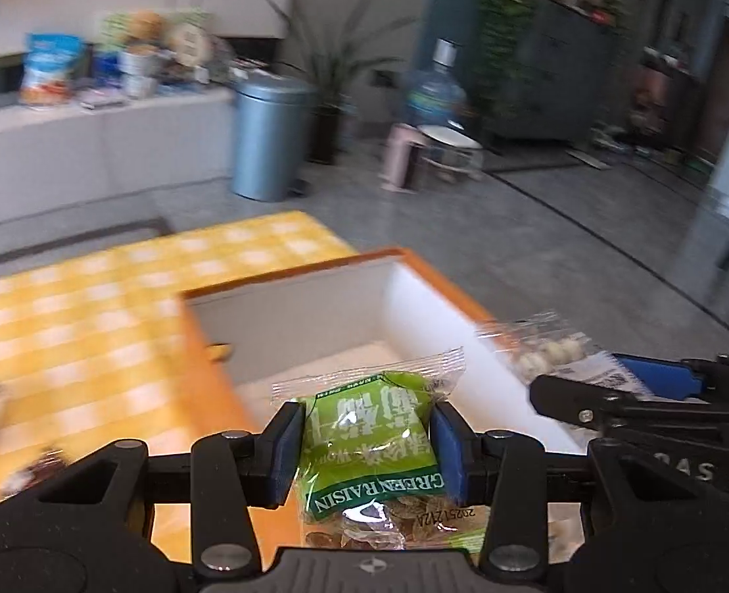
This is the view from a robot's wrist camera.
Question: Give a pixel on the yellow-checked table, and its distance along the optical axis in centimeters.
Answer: <72, 305>, 45.0cm

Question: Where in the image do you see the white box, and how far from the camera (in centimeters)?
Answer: <303, 310>, 40.9cm

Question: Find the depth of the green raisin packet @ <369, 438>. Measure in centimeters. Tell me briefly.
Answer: 13.3cm, roughly.

